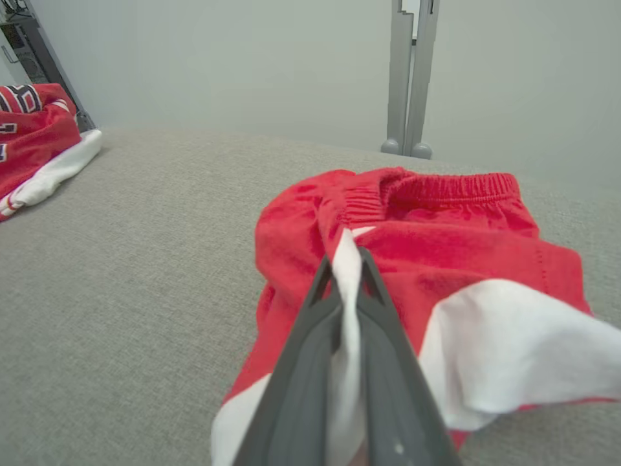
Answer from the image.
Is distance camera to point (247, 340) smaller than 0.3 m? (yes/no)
Yes

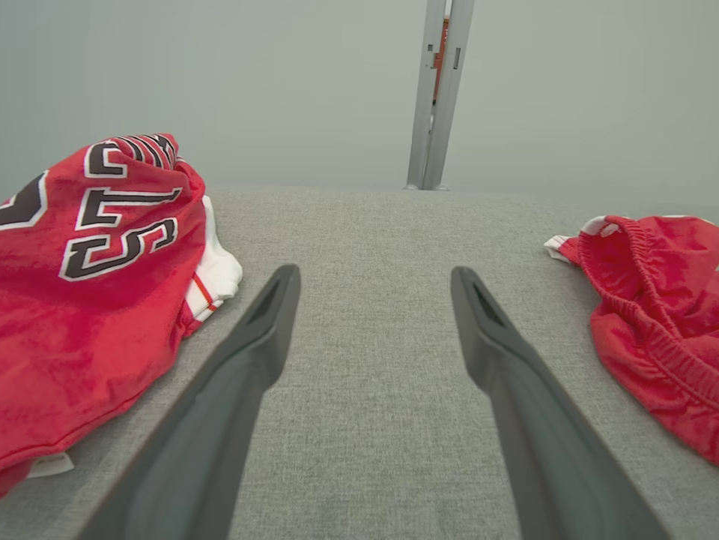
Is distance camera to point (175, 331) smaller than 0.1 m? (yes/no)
No

